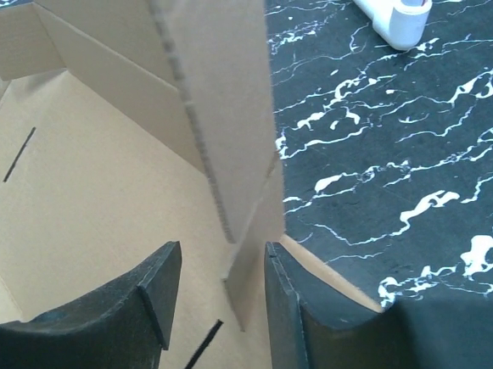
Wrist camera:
> Would the cardboard at (84, 129) be cut away before the middle if you cropped the photo bit by bit from its right side?
A: yes
B: no
B: no
> To centre the white plastic pipe at (399, 16) in the photo, should the camera be panned left or right?
A: left
B: right
B: right
